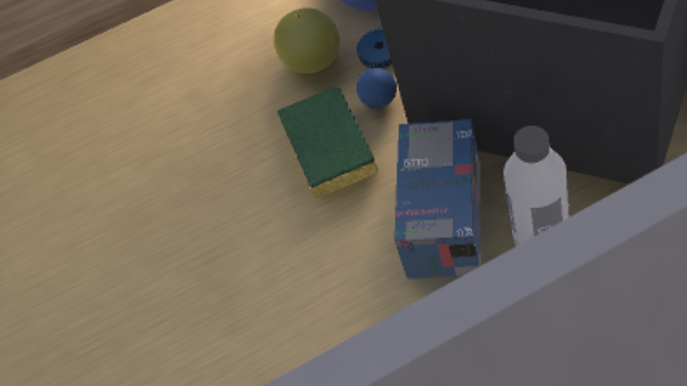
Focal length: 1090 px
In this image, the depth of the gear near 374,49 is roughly 120 centimetres.
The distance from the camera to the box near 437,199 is 100 centimetres.
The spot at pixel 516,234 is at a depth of 101 centimetres.
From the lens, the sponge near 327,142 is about 112 centimetres away.
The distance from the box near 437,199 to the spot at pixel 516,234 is 8 centimetres.
